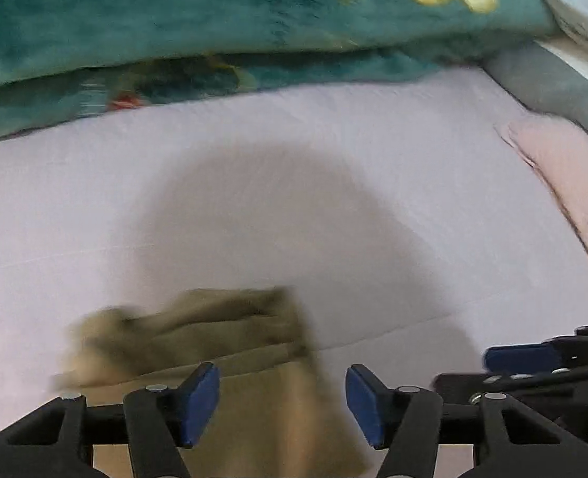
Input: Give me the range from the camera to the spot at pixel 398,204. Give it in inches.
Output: 17.2 inches
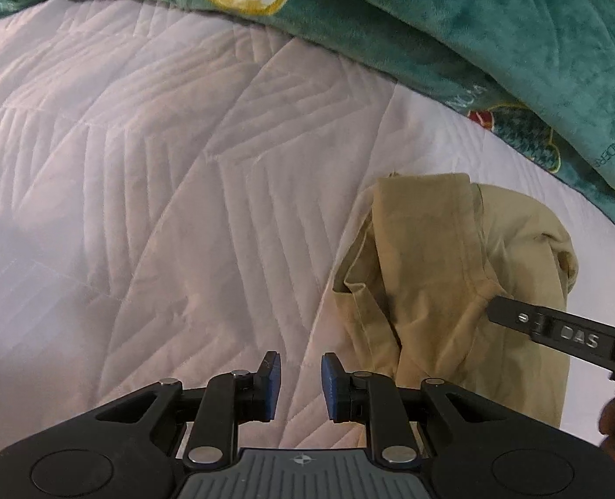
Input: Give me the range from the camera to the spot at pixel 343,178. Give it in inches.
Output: 11.0 inches
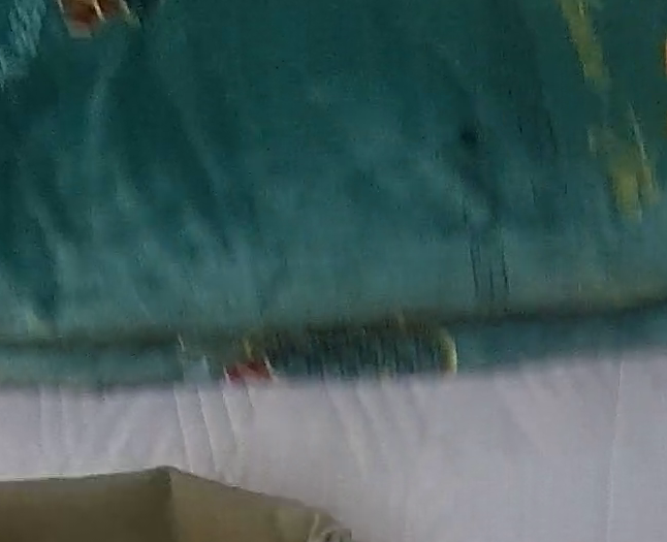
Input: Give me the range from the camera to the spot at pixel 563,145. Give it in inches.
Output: 18.7 inches
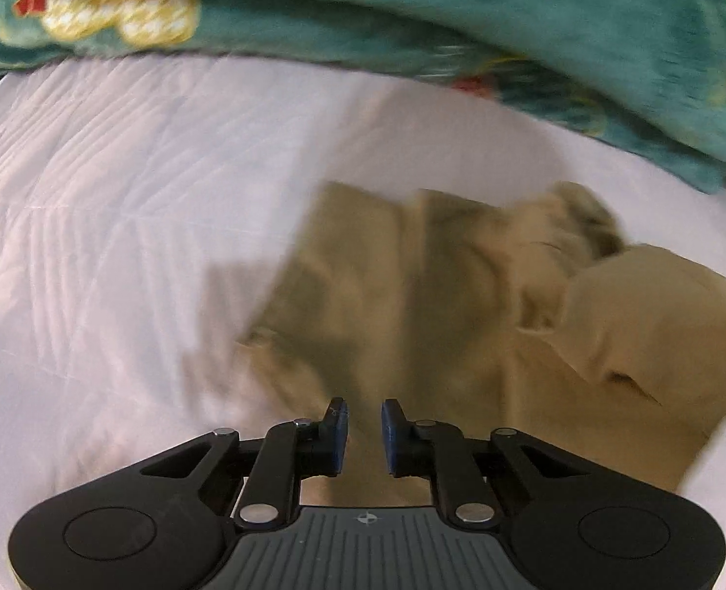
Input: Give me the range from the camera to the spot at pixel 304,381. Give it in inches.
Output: 8.7 inches
